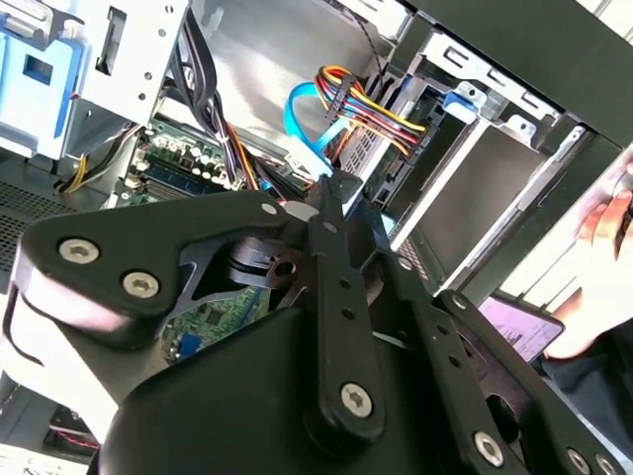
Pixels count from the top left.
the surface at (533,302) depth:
48 cm
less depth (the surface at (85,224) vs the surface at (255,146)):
the surface at (85,224)
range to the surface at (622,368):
54 cm
